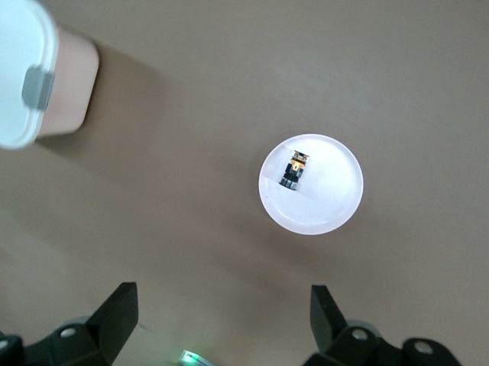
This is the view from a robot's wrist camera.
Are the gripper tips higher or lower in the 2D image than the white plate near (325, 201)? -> lower
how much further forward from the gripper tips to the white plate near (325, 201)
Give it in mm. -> 382
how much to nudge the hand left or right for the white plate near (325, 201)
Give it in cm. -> 16.0 right
